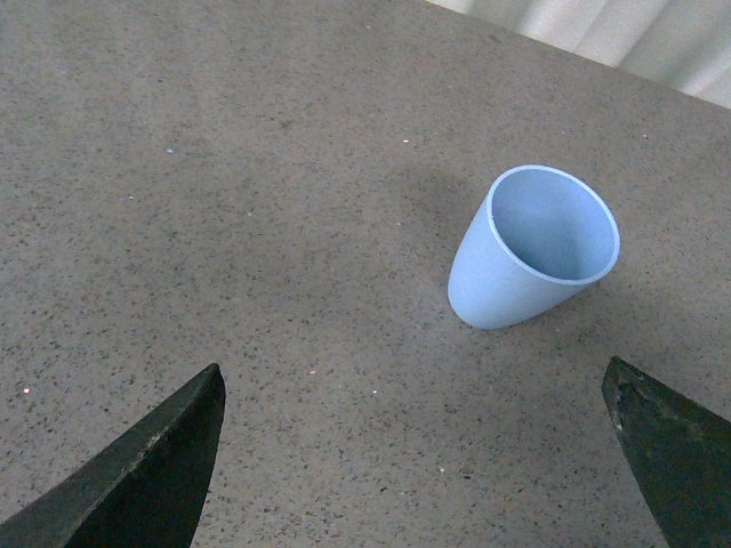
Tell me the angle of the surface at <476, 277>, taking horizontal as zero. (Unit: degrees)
83 deg
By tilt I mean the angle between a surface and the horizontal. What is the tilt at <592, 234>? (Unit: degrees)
84 deg
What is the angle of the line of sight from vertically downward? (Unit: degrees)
30 deg
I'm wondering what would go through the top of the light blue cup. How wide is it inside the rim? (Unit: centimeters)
7.5 centimetres
